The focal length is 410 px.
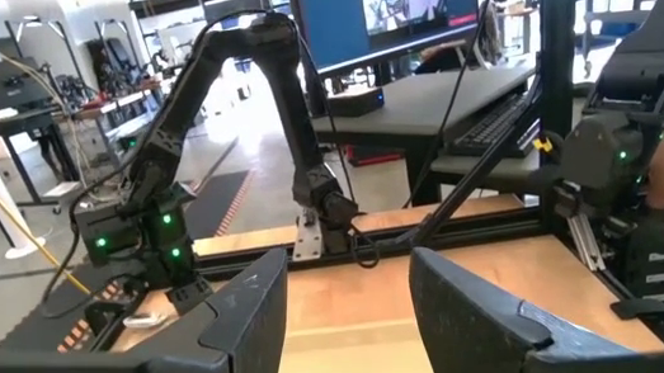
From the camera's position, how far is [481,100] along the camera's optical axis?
989 millimetres

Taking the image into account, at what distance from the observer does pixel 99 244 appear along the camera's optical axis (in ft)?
1.718

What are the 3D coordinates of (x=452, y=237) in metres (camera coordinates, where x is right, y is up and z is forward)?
(0.205, -0.088, 0.707)

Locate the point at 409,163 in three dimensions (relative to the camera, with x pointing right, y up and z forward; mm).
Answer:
(173, 52, 937)

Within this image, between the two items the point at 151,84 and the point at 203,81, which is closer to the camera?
the point at 203,81

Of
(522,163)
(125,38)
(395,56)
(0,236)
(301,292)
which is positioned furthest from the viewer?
(125,38)

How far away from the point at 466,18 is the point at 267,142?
3518 millimetres

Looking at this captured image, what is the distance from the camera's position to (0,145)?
3.489m

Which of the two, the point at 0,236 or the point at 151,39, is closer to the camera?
the point at 0,236

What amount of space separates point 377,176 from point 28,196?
3.228m

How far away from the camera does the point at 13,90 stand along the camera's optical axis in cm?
337.4

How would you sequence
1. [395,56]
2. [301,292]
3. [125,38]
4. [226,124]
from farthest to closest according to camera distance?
1. [226,124]
2. [125,38]
3. [395,56]
4. [301,292]

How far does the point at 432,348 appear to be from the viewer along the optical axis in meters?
0.091

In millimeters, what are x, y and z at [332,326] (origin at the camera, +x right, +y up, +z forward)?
(0, -197, 571)

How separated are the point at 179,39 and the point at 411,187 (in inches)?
186.93

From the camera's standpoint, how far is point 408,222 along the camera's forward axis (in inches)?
31.15

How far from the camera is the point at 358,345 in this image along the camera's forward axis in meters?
0.530

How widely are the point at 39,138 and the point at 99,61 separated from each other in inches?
46.86

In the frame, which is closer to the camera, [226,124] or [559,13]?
[559,13]

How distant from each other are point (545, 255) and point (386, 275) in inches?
9.67

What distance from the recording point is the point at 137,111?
4.641m

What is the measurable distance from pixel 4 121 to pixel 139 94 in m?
1.466

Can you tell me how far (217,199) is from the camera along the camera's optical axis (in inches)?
126.86
